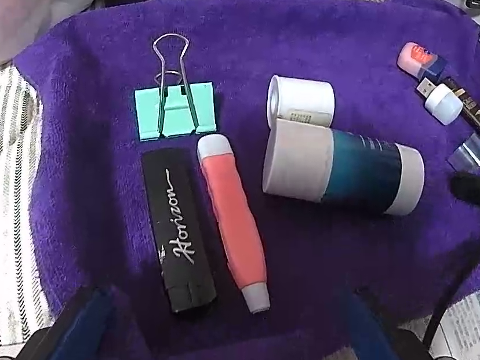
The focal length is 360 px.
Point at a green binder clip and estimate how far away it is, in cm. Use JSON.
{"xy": [183, 108], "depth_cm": 18.2}
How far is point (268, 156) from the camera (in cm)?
16.0
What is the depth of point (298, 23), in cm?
22.5
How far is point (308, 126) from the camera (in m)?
0.157
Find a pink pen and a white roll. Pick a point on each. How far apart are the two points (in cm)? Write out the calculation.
Pink pen: pixel (215, 155), depth ≈ 17.1 cm
White roll: pixel (295, 100), depth ≈ 17.5 cm
Offset across the image ≈ 5.0 cm
Depth offset = 17.5 − 17.1 = 0.4 cm
Distance = √(offset across the image² + depth offset²) = √(5.0² + 0.4²) = 5.0 cm
